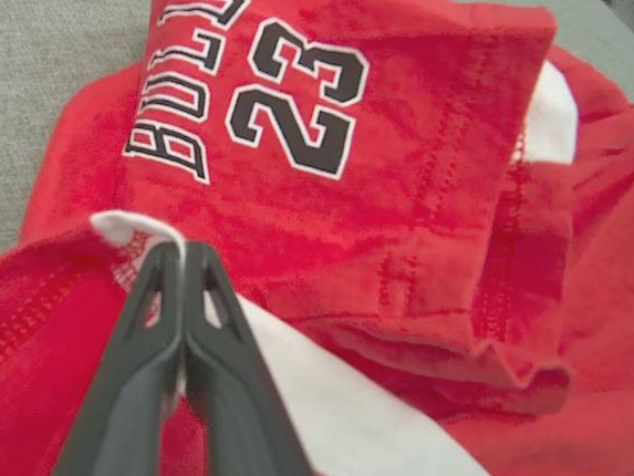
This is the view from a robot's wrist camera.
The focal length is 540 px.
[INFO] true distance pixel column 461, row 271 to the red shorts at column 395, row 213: 2 centimeters
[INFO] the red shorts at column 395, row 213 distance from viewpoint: 14 centimeters
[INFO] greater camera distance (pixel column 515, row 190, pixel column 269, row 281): pixel column 515, row 190
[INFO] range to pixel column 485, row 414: 15 centimeters
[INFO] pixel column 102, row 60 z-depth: 17 centimeters
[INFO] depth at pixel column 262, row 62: 13 centimeters
